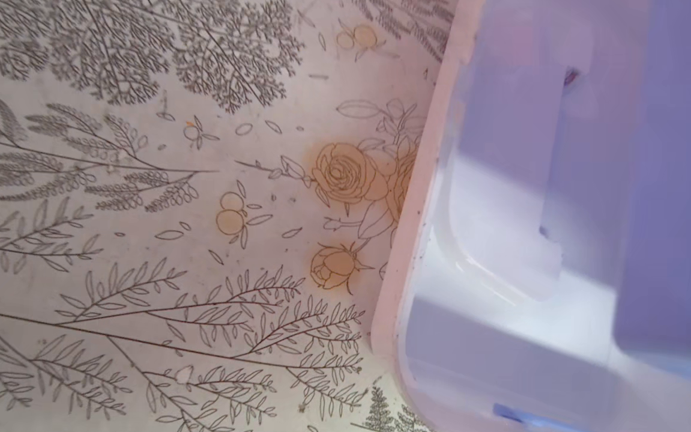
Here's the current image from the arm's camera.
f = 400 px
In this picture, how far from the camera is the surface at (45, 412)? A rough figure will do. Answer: It's 14 centimetres away.
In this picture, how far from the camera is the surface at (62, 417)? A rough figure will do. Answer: It's 14 centimetres away.
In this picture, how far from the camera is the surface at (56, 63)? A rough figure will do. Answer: It's 17 centimetres away.
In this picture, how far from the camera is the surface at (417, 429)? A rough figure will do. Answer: It's 16 centimetres away.
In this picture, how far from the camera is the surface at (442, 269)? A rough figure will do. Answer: It's 18 centimetres away.
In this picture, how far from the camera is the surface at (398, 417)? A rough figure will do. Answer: It's 16 centimetres away.
